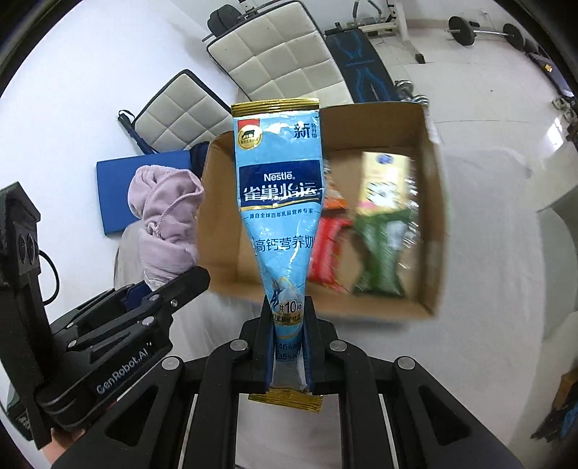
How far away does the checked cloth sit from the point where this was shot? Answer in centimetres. I can't find the checked cloth in this picture.
